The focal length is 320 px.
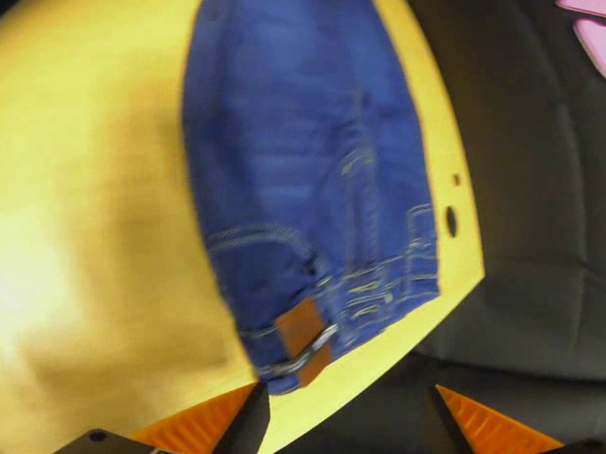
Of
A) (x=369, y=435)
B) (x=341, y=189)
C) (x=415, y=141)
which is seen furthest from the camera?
(x=369, y=435)

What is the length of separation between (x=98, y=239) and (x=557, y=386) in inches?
30.30

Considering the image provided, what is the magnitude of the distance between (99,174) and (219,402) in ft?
0.526

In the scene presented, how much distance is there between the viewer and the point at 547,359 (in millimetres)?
441

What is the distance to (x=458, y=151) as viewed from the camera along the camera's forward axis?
0.516m

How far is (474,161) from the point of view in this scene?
520 mm

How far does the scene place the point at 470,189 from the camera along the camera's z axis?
54.0 cm

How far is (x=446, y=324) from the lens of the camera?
2.018 feet

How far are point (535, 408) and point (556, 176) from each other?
1.670 ft

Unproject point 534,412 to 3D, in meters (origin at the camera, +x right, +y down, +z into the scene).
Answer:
(0.437, 0.399, 0.365)

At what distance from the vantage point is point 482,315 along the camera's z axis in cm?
55.4

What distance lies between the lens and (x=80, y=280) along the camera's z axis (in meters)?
0.146

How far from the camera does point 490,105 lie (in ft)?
1.492

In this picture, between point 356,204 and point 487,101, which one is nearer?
point 356,204

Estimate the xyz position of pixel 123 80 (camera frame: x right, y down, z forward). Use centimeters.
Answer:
(-12.9, -11.9, 16.8)

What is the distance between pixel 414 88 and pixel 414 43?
0.527 feet

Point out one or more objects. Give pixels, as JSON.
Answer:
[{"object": "waist", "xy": [328, 322]}]

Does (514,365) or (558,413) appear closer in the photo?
(558,413)
